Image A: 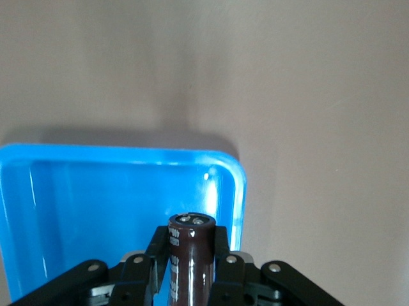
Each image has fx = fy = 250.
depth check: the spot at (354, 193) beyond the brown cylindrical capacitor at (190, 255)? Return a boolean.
True
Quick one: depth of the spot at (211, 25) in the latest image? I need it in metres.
0.245 m
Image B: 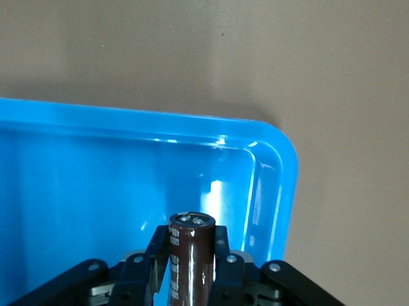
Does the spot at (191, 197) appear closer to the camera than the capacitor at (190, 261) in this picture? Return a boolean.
False
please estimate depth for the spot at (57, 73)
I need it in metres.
0.186 m
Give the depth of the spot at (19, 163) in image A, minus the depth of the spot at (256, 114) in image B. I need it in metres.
0.052 m
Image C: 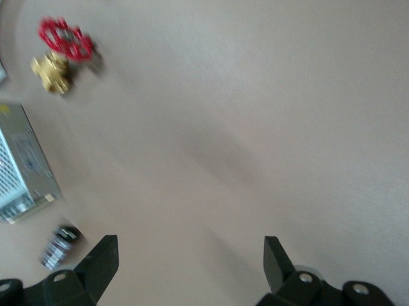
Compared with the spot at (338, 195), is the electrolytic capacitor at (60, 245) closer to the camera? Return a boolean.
False
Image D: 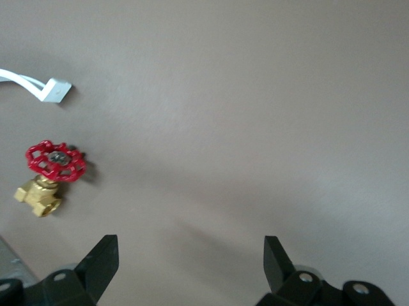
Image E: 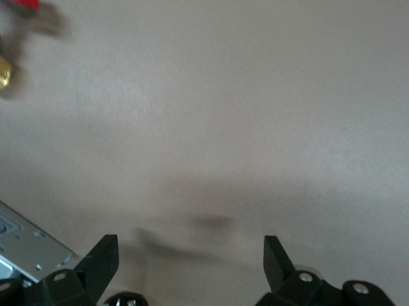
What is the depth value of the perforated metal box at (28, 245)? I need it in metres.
0.157 m
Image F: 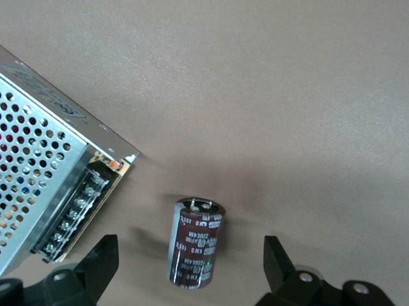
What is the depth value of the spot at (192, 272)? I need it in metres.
0.140 m
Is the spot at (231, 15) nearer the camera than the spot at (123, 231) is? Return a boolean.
True
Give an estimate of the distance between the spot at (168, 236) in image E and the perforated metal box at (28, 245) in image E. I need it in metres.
0.089 m
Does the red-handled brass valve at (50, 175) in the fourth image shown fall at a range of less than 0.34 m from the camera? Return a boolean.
True
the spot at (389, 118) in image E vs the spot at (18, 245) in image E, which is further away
The spot at (389, 118) in image E
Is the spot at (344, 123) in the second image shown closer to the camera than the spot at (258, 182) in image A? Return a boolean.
True
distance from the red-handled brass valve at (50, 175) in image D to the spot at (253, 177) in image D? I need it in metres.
0.191 m
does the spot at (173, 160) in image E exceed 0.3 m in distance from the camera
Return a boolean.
False
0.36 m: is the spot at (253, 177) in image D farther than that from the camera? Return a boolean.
False
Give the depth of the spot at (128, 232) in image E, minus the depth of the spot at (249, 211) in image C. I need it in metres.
-0.066 m
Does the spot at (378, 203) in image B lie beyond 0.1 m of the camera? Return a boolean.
True
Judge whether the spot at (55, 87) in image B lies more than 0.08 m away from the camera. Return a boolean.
True
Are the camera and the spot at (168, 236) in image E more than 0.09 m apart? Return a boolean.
True
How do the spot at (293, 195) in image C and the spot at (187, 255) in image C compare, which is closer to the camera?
The spot at (293, 195) in image C
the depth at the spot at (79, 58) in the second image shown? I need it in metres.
0.184 m
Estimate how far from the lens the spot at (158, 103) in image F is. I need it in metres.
0.156 m
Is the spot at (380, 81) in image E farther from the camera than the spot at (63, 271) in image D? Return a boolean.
True
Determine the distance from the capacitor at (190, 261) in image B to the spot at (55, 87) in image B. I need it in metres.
0.162 m
